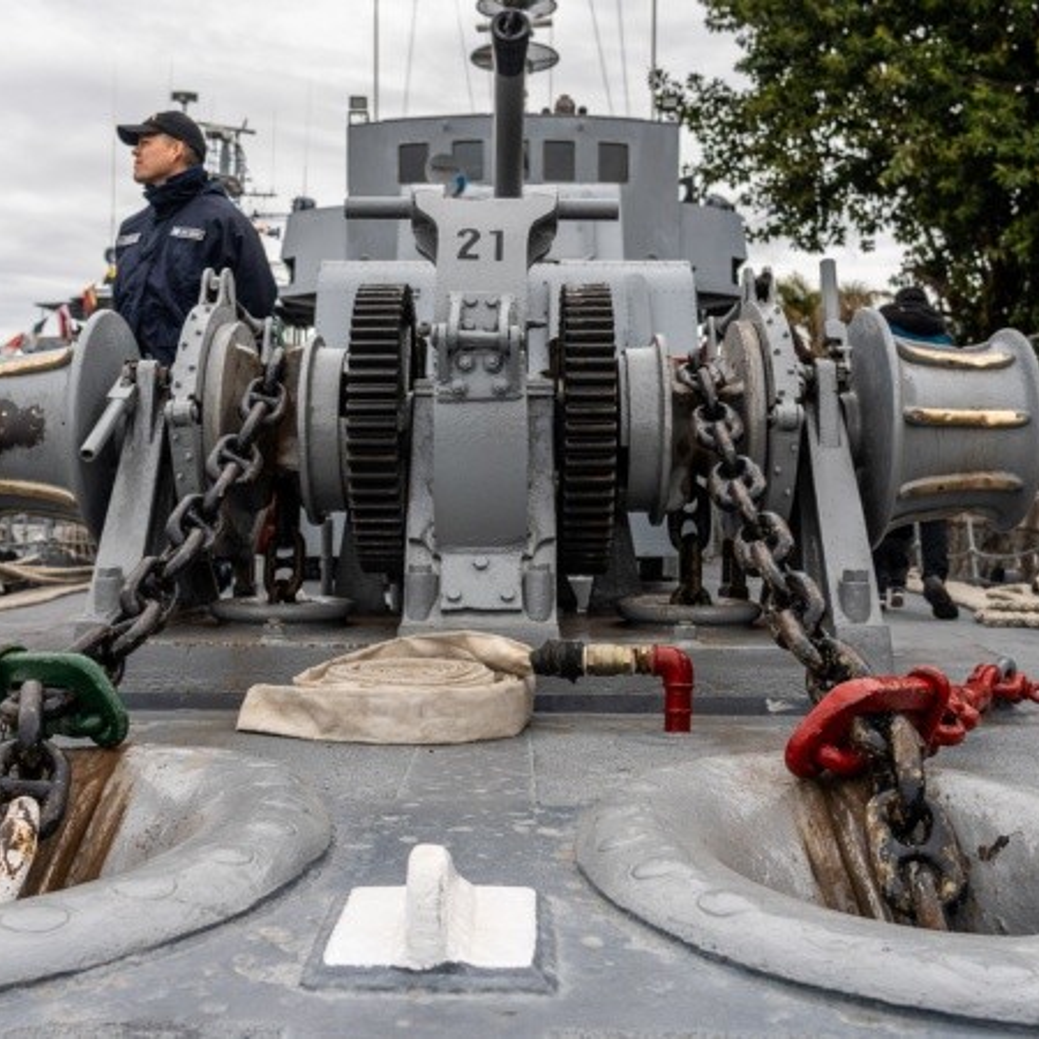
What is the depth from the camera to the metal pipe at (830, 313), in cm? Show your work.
Opposite edges: (831, 258), (833, 356)
Physical size across the view ≈ 23.5 cm
Size in pixels = √((833 − 831)² + (356 − 258)²) = 98 px
Focal length ≈ 1370 px
Depth = focal length × physical size / size in pixels = 1370 × 23.5 / 98 = 328.5 cm
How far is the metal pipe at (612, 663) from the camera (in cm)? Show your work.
Opposite edges: (532, 649), (692, 718)
Physical size across the view ≈ 32.6 cm
Size in pixels = √((692 − 532)² + (718 − 649)²) = 174 px
Depth = focal length × physical size / size in pixels = 1370 × 32.6 / 174 = 256.7 cm
